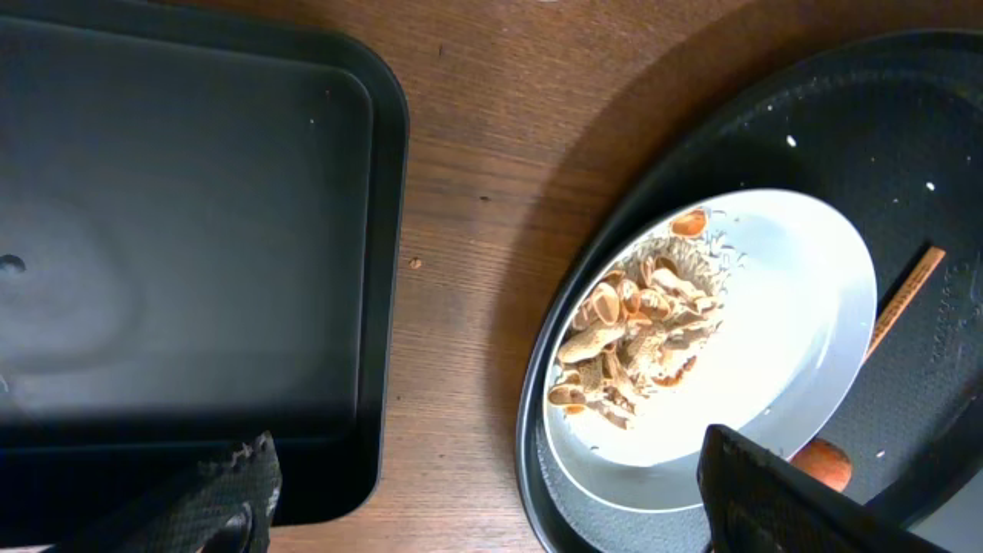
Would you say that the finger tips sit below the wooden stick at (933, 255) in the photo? yes
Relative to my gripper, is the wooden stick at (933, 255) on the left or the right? right
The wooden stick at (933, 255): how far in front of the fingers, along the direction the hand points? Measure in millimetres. 190
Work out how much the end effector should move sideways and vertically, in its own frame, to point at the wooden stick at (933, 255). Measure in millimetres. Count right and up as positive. +252, -41
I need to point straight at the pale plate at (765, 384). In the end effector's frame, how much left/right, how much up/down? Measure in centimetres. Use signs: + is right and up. +15.9, -11.1
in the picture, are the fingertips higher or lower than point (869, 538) higher
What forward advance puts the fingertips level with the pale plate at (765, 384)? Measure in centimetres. 16.2
